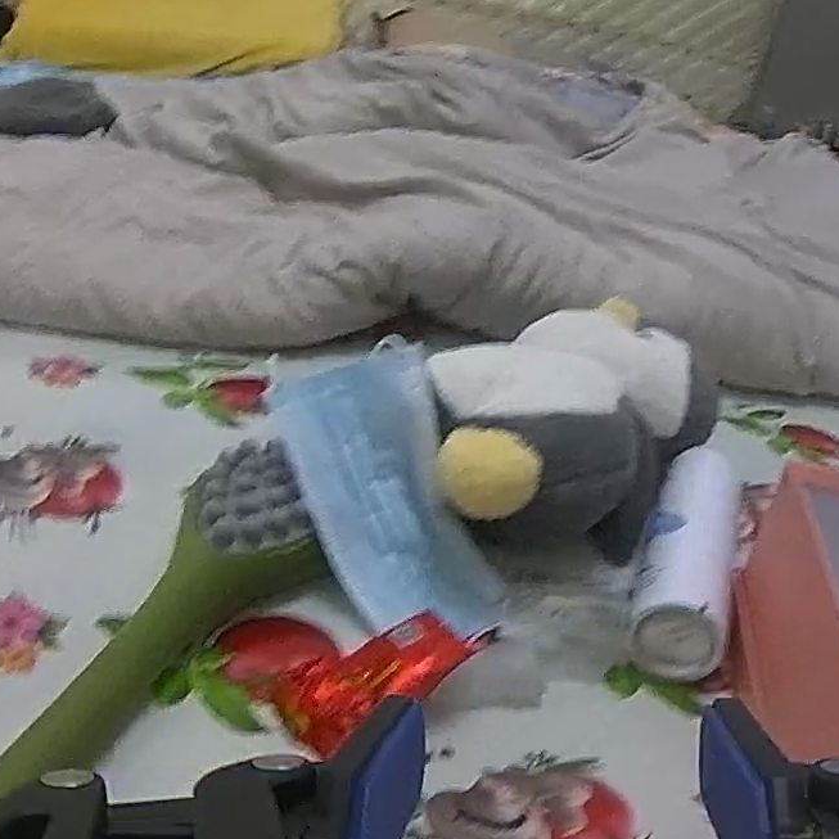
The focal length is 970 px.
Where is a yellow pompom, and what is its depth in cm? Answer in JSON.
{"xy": [491, 470], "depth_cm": 51.7}
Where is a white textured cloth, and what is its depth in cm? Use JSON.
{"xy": [312, 203], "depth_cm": 86.5}
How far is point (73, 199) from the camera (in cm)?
76.1
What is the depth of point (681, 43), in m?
1.991
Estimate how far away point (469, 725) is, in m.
0.488
